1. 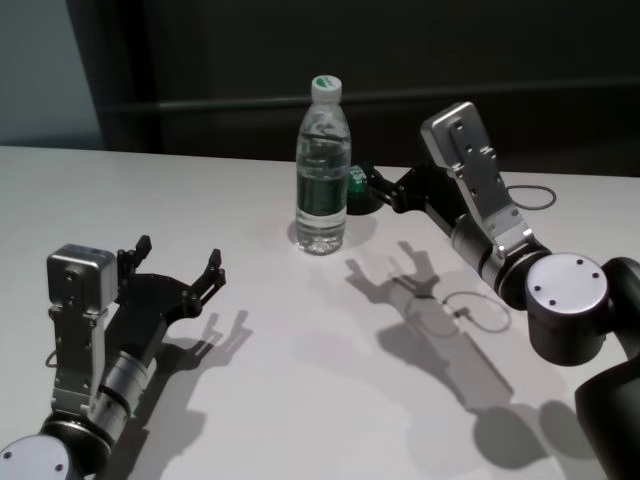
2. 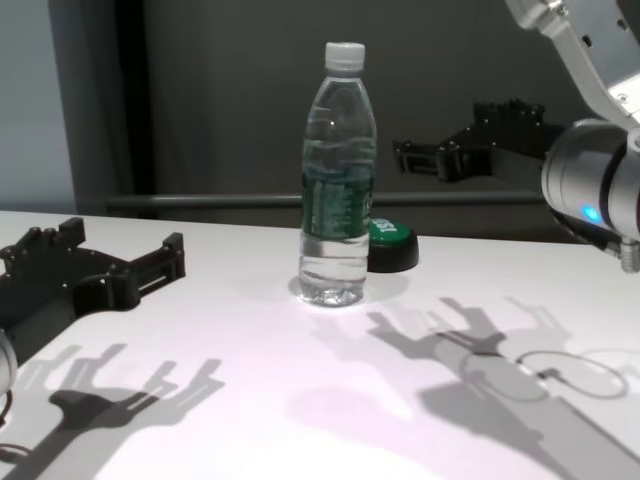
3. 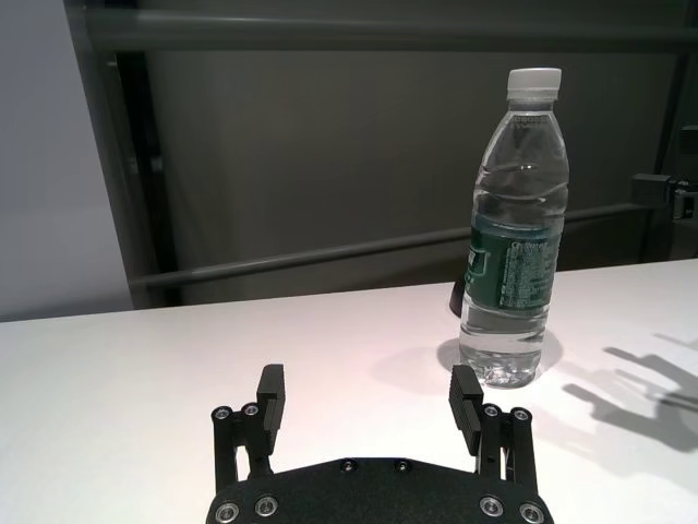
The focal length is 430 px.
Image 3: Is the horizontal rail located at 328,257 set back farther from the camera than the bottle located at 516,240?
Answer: Yes.
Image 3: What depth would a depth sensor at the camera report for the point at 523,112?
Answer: Around 26.7 centimeters.
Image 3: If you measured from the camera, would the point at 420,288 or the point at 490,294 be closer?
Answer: The point at 490,294.
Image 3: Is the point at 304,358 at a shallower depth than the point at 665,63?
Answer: Yes.
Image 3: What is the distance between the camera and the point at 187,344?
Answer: Around 38.7 centimeters.
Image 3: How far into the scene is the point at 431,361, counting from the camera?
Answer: Around 35.3 centimeters.
